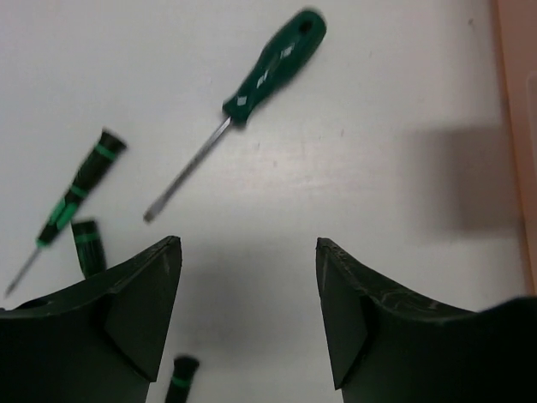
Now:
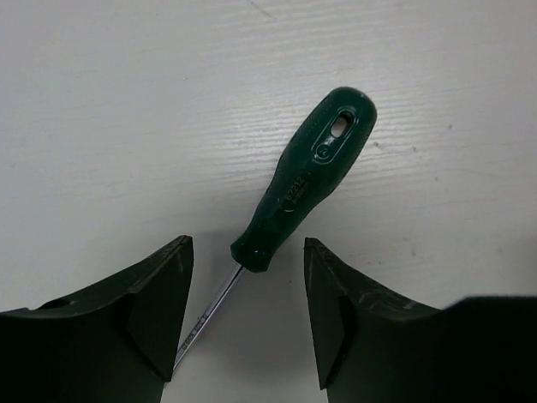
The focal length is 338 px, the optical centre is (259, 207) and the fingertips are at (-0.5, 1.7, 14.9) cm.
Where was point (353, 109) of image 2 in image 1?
[312, 18]
